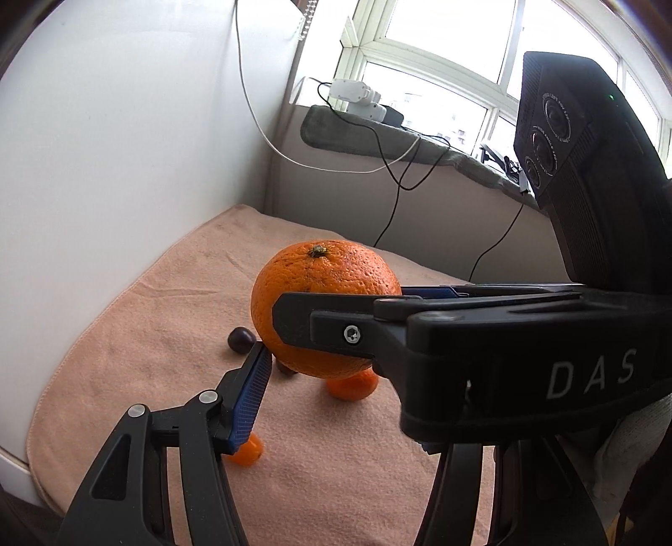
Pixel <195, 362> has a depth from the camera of 18.1 cm.
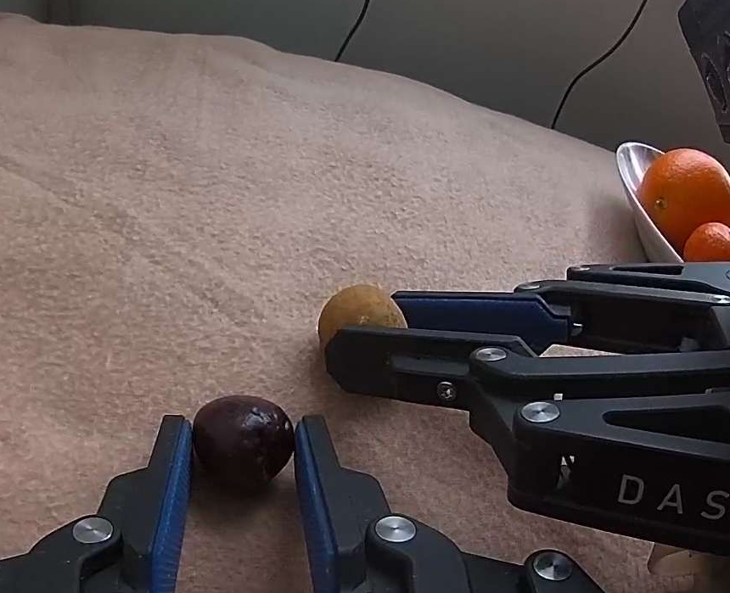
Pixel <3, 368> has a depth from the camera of 11.3 cm.
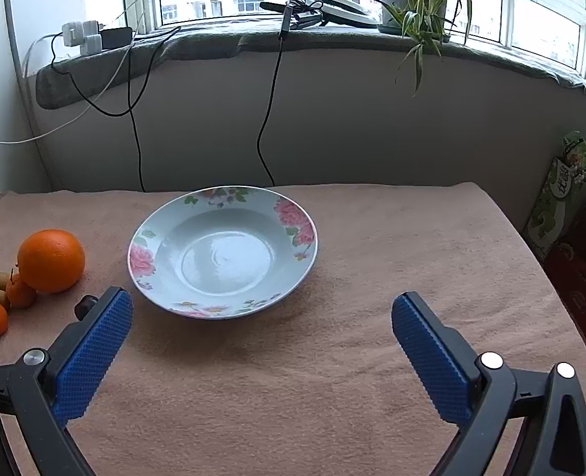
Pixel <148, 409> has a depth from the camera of 18.3 cm.
